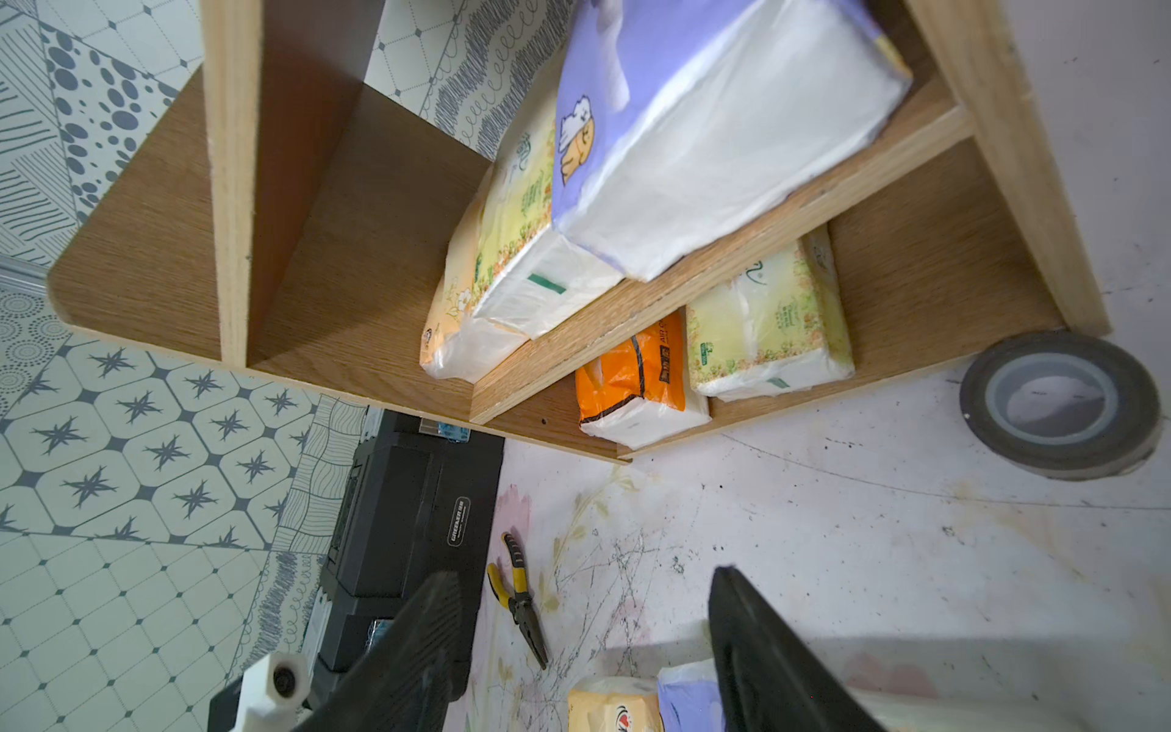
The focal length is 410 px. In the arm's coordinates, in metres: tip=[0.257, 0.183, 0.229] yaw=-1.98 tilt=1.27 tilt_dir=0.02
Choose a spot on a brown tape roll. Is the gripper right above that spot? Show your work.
Brown tape roll: pixel (1062, 406)
Where the gripper would land: (940, 626)
Error right in the picture ≈ 0.080 m
Error up in the picture ≈ 0.078 m
Picture right, in the arm's axes = (cos(yaw), sin(yaw)) = (cos(-1.98), sin(-1.98)) = (-0.398, -0.917)
Picture up, in the arm's axes = (-sin(yaw), cos(yaw)) = (0.917, -0.398)
Move = error right × picture right + error up × picture up = 0.080 × (-0.398, -0.917) + 0.078 × (0.917, -0.398) = (0.040, -0.104) m
Goal = tip + move = (0.257, 0.183) + (0.040, -0.104) = (0.297, 0.079) m
Distance to move = √(0.040² + (-0.104)²) = 0.111 m
Lined up (within 0.02 m)? 0.111 ≥ 0.02, so no
